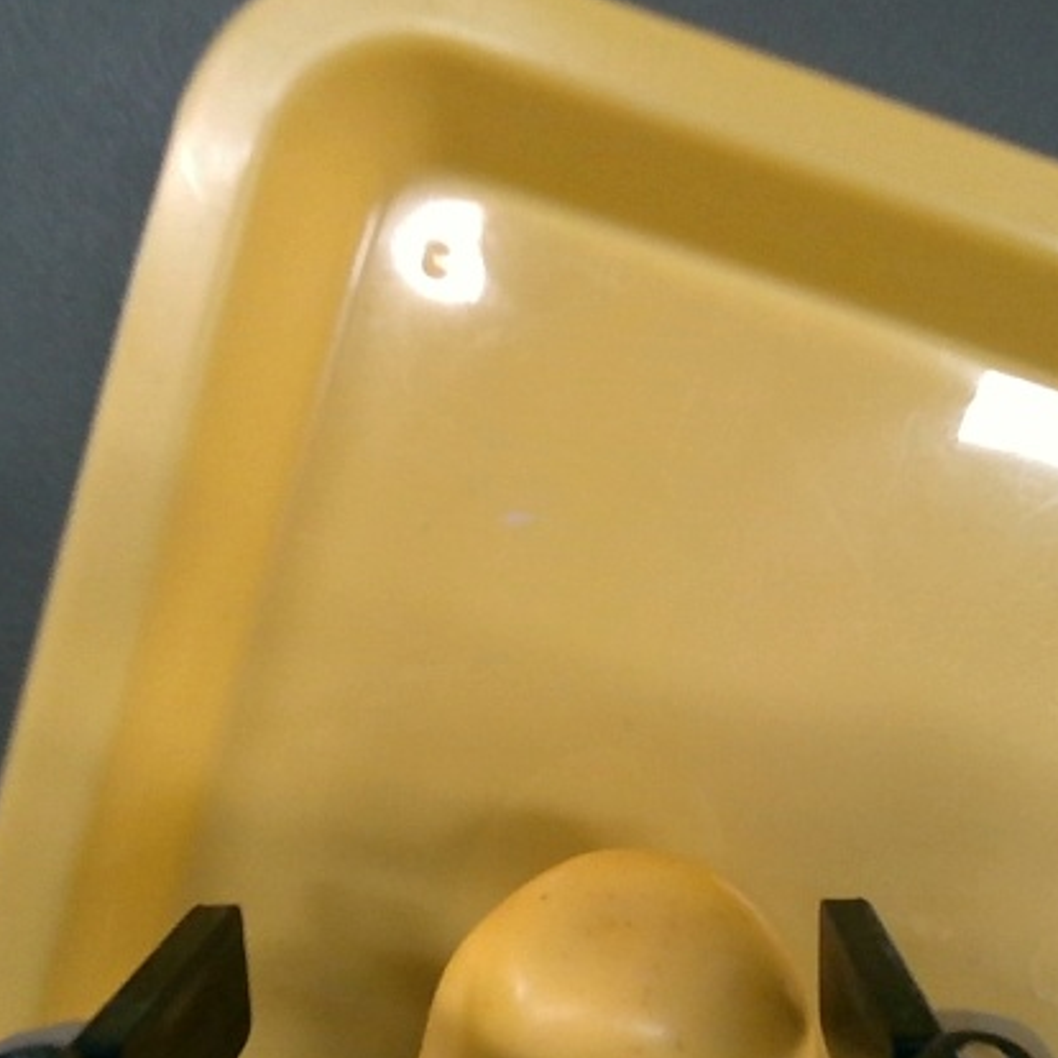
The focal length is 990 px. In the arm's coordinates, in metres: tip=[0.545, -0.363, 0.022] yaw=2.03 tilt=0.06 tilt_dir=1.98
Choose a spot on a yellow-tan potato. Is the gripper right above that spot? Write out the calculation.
Yellow-tan potato: at (617, 1018)
Going straight down, the gripper lands at: (536, 968)
Offset right in the image ≈ 0.012 m
Offset up in the image ≈ -0.005 m
Image right, in the arm's axes = (cos(yaw), sin(yaw)) = (cos(2.03), sin(2.03)) = (-0.443, 0.896)
Image up, in the arm's axes = (-sin(yaw), cos(yaw)) = (-0.896, -0.443)
Move = offset right * image right + offset up * image up = 0.012 * (-0.443, 0.896) + (-0.005) * (-0.896, -0.443) = (-0.001, 0.013) m
New position = tip + move = (0.545, -0.363) + (-0.001, 0.013) = (0.544, -0.350) m
Length of the move = sqrt((-0.001)^2 + 0.013^2) = 0.013 m
Lined up (within 0.02 m)? 0.013 < 0.02, so yes
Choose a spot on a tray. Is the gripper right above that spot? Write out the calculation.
Tray: at (796, 535)
Going straight down, the gripper lands at: (536, 968)
Offset right in the image ≈ 0.050 m
Offset up in the image ≈ 0.070 m
Image right, in the arm's axes = (cos(yaw), sin(yaw)) = (cos(2.03), sin(2.03)) = (-0.443, 0.896)
Image up, in the arm's axes = (-sin(yaw), cos(yaw)) = (-0.896, -0.443)
Move = offset right * image right + offset up * image up = 0.050 * (-0.443, 0.896) + 0.070 * (-0.896, -0.443) = (-0.085, 0.014) m
New position = tip + move = (0.545, -0.363) + (-0.085, 0.014) = (0.460, -0.349) m
Length of the move = sqrt((-0.085)^2 + 0.014^2) = 0.086 m
Lined up (within 0.02 m)? 0.086 >= 0.02, so no
